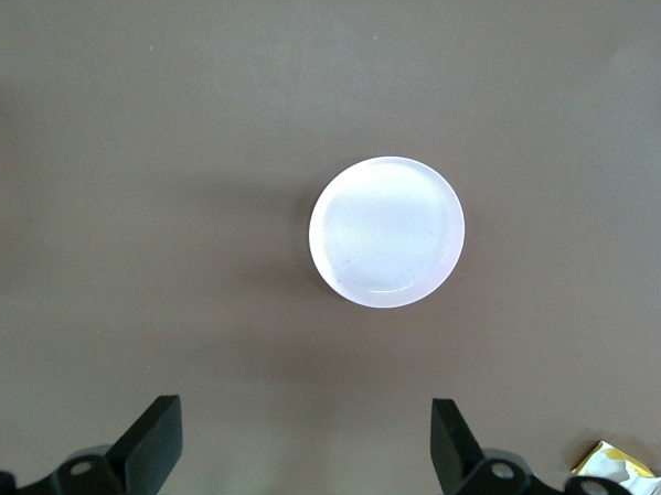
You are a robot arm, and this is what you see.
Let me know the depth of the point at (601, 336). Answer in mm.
about 570 millimeters
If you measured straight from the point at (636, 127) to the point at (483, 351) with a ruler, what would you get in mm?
about 330 millimeters
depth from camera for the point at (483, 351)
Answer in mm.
about 572 millimeters
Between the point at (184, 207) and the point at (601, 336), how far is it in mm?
about 572 millimeters
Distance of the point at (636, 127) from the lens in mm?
about 493 millimeters
